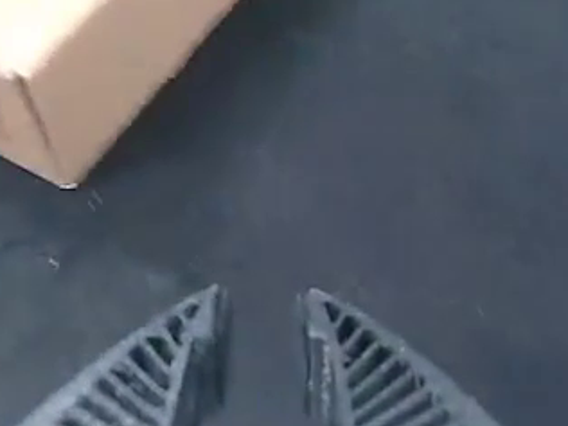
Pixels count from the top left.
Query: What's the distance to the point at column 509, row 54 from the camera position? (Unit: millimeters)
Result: 244 millimeters
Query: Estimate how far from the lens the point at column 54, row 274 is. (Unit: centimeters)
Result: 22 centimeters
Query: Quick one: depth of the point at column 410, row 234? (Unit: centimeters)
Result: 22 centimeters
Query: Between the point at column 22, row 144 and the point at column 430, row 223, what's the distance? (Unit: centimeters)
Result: 11 centimeters
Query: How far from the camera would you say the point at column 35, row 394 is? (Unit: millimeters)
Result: 207 millimeters
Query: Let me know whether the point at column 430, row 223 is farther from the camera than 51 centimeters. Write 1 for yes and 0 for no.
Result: 0
